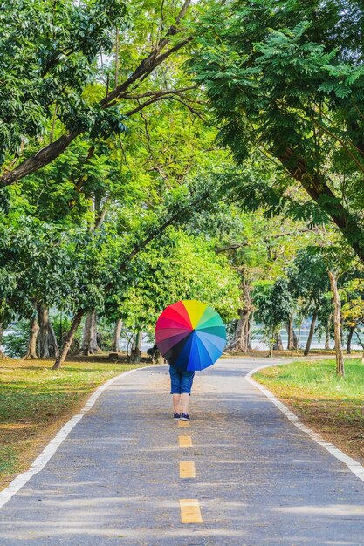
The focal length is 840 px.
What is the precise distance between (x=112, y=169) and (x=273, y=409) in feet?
34.2

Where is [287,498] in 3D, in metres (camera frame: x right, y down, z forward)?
(0.94, 2.01, 7.49)

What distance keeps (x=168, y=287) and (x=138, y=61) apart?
63.1 ft

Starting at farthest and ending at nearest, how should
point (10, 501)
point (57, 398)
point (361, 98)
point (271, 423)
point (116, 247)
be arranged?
point (116, 247), point (57, 398), point (271, 423), point (361, 98), point (10, 501)

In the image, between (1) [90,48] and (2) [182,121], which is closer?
(1) [90,48]

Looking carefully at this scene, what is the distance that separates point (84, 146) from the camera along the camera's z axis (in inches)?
896

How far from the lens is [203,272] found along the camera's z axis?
38500 millimetres

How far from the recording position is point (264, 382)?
24.5 meters

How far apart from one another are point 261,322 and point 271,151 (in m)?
43.7

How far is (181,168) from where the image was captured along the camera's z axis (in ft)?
76.5

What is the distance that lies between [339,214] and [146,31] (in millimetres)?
6573

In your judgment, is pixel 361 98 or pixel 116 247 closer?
pixel 361 98

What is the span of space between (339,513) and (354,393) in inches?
582

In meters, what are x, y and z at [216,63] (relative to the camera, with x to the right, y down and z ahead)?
(0.50, -3.02, 12.07)

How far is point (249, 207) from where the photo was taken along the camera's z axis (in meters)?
14.3

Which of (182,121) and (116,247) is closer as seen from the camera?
(182,121)

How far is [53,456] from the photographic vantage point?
1020cm

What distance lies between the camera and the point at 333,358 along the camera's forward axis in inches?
1957

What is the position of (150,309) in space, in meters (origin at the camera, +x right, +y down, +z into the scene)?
(-1.36, 1.57, 36.47)

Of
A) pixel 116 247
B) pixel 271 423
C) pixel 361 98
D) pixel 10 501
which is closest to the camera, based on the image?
pixel 10 501

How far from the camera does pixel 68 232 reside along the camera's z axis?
1675 centimetres

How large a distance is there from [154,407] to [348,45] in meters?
7.52

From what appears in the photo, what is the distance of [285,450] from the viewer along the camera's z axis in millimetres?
10656
